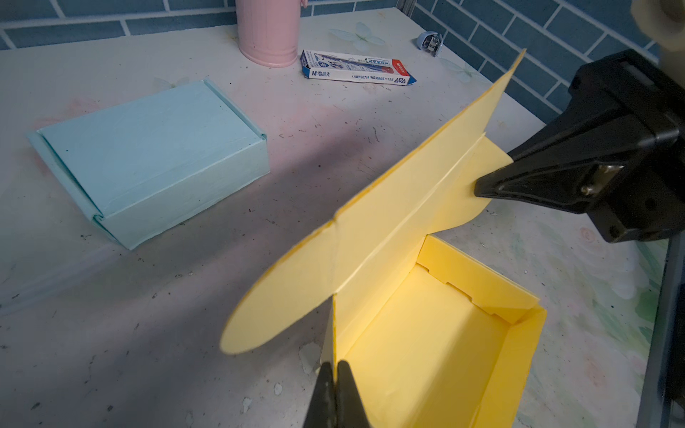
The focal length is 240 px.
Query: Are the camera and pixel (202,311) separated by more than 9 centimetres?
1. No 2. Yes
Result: 2
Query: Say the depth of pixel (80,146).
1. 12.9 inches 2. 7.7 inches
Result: 2
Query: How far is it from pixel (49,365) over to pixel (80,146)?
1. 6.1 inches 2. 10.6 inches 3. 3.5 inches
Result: 1
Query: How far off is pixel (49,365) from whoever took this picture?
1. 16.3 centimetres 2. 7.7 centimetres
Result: 1
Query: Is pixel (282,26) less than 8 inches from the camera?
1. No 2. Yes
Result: 1
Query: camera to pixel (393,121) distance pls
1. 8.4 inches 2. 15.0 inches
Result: 2
